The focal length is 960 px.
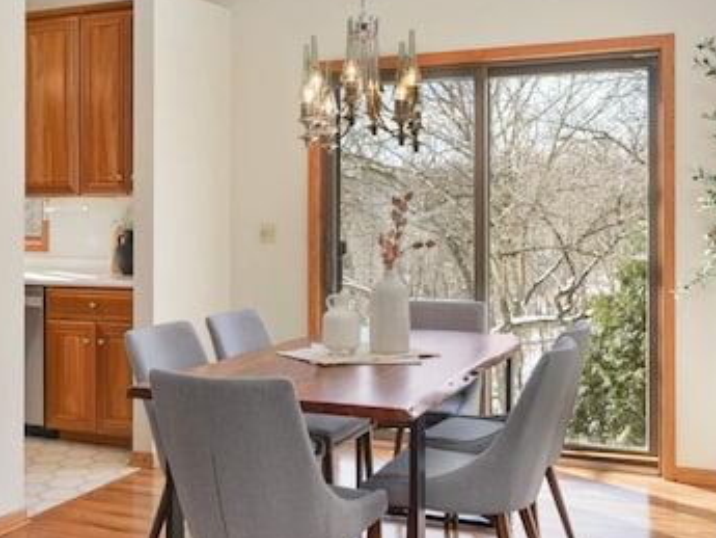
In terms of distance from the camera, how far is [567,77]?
16.3 feet

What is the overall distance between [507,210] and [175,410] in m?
3.08

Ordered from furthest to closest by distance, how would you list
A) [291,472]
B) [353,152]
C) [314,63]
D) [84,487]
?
[353,152]
[84,487]
[314,63]
[291,472]

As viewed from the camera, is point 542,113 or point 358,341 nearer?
point 358,341

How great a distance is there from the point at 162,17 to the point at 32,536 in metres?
2.55

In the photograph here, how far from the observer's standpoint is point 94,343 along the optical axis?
17.1ft

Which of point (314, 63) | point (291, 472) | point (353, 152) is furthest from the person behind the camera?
point (353, 152)

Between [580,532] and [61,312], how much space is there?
3.00 metres

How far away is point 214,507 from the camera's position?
2.48 meters

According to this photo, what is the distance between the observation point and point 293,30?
5400 mm

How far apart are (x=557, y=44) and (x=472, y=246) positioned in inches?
45.2

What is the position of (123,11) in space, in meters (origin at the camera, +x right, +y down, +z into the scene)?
(-1.28, -1.40, 5.15)

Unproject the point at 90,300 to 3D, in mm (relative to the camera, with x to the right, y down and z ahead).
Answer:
(-1458, 168, 5203)

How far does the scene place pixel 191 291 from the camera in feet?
17.0

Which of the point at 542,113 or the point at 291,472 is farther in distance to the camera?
the point at 542,113

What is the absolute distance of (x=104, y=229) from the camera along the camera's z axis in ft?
19.2

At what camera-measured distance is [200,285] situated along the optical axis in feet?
17.3

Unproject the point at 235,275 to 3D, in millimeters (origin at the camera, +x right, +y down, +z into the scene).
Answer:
(-716, 34, 5589)

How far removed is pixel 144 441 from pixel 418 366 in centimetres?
216

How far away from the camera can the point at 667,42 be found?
4.66 m

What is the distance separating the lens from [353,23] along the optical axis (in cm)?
349

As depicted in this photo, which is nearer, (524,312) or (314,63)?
(314,63)

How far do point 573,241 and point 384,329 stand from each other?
73.5 inches
